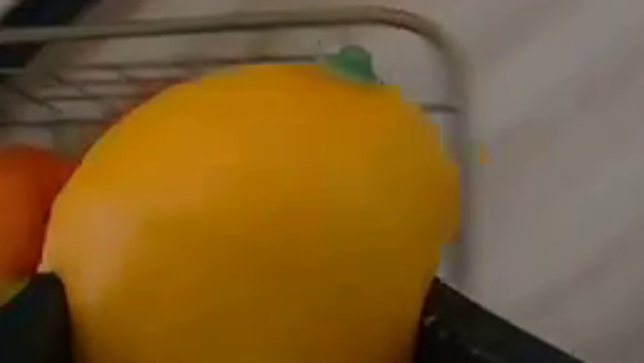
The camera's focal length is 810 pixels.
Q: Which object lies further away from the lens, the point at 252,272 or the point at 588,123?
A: point at 588,123
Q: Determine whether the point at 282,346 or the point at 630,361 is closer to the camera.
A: point at 282,346
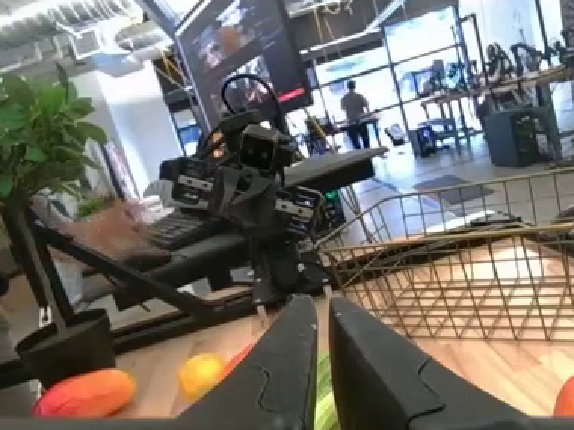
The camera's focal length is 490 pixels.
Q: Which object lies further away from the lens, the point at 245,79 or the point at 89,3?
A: point at 89,3
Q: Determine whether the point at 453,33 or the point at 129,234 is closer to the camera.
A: point at 129,234
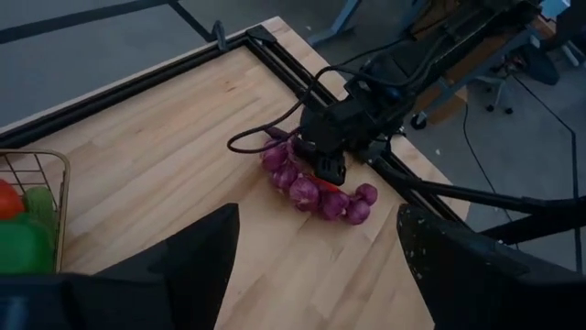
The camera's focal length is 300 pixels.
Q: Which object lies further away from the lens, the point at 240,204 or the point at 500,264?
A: point at 240,204
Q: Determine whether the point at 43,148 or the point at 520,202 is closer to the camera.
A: point at 43,148
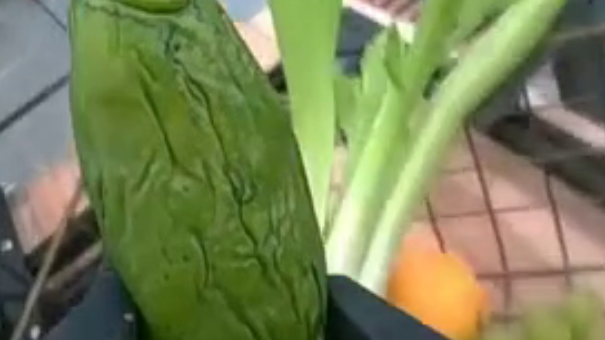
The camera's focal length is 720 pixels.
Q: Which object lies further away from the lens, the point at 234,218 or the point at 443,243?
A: point at 443,243
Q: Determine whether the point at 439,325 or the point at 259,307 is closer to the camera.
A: point at 259,307
